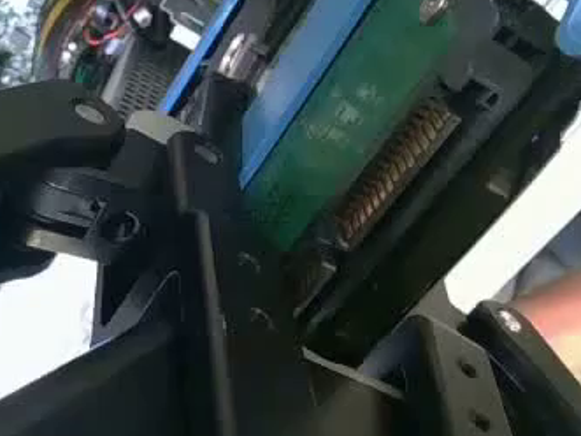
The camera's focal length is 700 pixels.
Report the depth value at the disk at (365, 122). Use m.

0.11 m.

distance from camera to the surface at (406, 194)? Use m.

0.10 m.

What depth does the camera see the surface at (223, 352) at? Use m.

0.08 m.

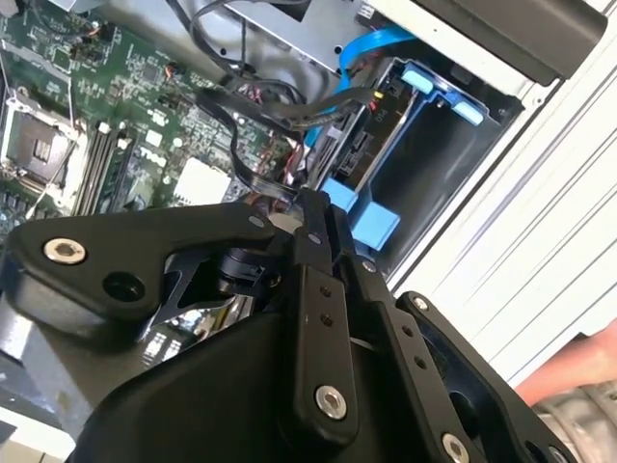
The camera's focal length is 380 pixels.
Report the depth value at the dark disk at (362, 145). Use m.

0.22 m.

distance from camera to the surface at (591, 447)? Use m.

0.62 m.

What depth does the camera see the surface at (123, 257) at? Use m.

0.08 m.

